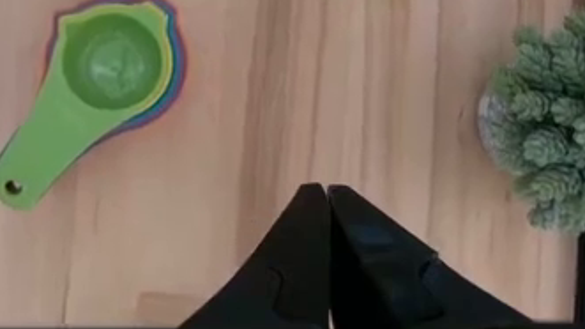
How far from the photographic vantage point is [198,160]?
40.3cm

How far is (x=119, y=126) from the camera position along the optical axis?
327 mm

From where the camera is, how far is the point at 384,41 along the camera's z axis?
0.429 metres

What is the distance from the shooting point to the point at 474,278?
456mm

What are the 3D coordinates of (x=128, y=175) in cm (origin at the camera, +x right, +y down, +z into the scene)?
(-11.3, 0.7, 39.4)

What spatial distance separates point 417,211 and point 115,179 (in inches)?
8.76

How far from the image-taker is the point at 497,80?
37.6 cm

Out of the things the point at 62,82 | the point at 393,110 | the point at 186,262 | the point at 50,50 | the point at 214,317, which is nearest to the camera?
the point at 214,317

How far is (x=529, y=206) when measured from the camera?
1.517ft

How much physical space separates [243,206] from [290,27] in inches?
5.24

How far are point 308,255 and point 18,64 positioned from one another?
0.358 metres

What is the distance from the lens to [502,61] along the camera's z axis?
45.1 cm

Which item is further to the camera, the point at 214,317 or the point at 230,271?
the point at 230,271

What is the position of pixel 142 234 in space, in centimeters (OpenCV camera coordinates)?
(-10.4, 4.7, 39.8)

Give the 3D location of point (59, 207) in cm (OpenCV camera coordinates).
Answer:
(-15.7, 2.9, 38.5)

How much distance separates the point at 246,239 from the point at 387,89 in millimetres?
152

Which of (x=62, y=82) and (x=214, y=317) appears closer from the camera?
(x=214, y=317)

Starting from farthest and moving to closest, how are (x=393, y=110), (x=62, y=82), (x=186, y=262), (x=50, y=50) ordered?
(x=393, y=110)
(x=186, y=262)
(x=50, y=50)
(x=62, y=82)

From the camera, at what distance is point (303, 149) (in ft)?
1.377

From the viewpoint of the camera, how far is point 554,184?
1.144 feet

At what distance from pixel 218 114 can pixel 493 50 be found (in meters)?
0.222

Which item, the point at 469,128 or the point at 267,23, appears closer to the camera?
the point at 267,23

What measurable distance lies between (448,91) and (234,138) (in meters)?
0.169
